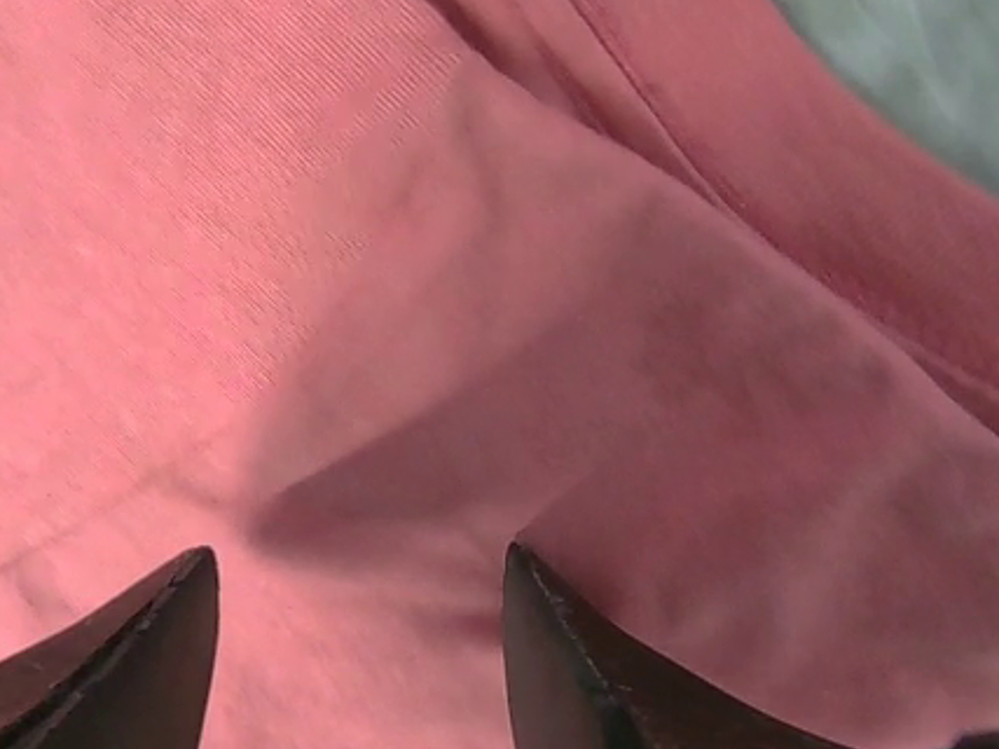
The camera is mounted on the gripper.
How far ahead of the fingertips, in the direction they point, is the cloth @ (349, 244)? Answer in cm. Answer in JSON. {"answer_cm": 3.0}
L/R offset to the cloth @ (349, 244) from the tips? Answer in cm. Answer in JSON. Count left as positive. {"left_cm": 0.1}
